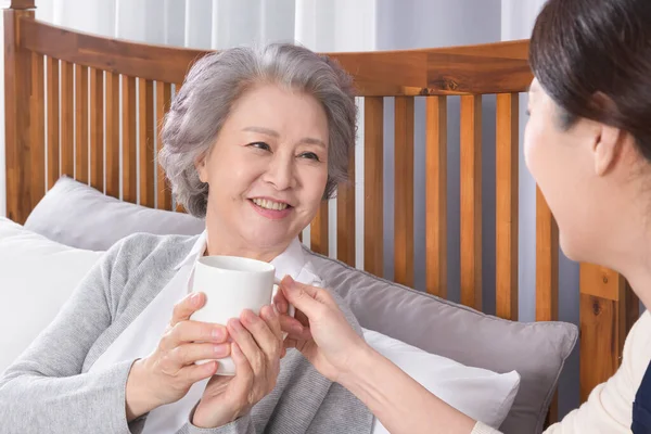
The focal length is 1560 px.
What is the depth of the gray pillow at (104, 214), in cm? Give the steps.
Opposite edges: (51, 187), (200, 233)
Physical span ≈ 22.1 cm
Span in the image = √((200 − 51)² + (233 − 187)²) = 156 px
Distance = focal length × physical span / span in the image = 1560 × 22.1 / 156 = 221.0 cm
